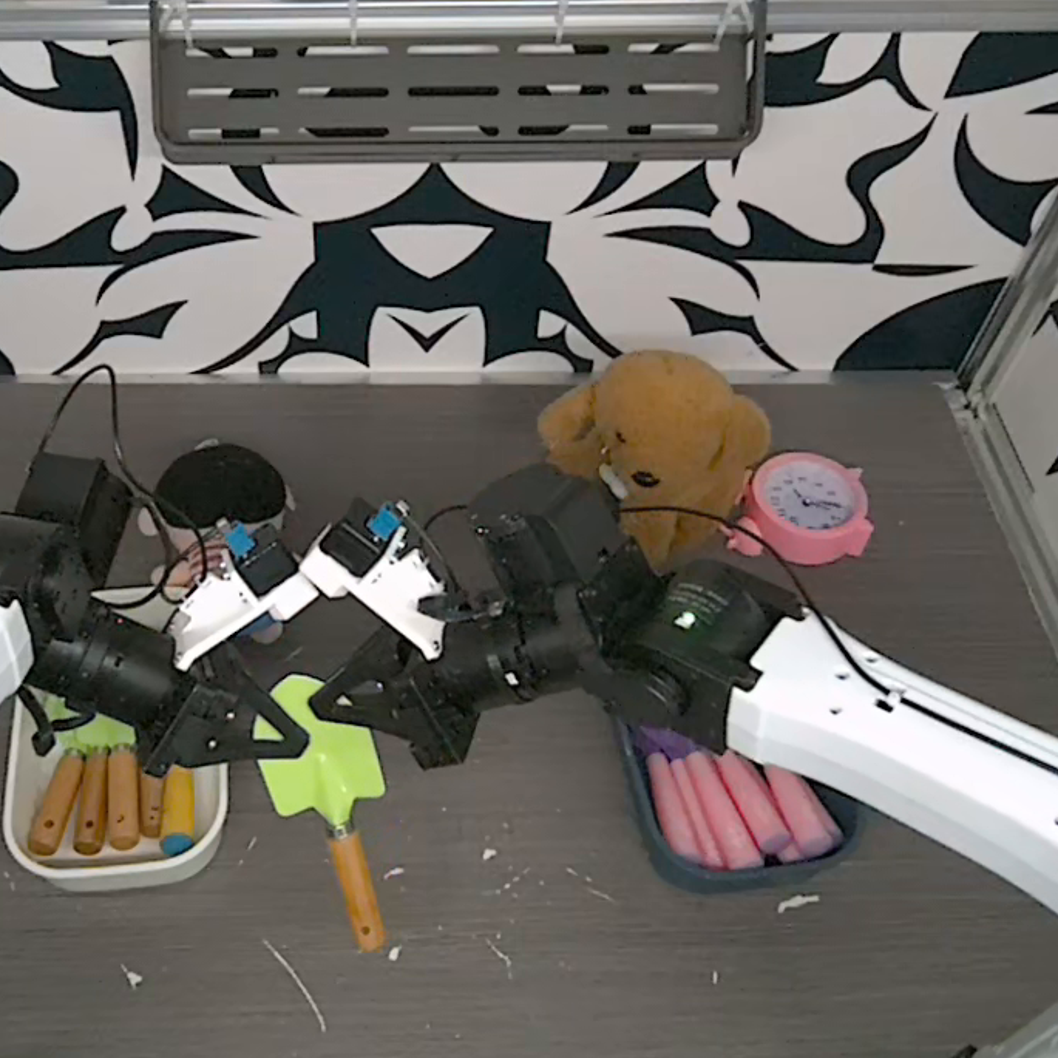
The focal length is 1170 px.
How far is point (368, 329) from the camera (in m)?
1.228
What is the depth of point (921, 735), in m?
0.503
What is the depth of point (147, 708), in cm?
66.5
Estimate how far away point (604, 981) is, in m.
0.853
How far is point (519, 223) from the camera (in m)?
1.149
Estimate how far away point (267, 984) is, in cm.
85.6
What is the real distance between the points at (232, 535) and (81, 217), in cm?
56.3
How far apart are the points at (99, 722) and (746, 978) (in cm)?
51.2
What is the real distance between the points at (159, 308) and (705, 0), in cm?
58.7
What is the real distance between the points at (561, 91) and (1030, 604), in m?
0.634
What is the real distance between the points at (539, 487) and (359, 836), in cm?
28.7
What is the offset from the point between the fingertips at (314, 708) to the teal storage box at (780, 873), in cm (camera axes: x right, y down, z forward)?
33.9, 15.1, 15.5
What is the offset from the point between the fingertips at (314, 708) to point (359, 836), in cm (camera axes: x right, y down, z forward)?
2.7, 8.7, 2.9
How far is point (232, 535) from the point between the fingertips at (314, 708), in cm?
12.5
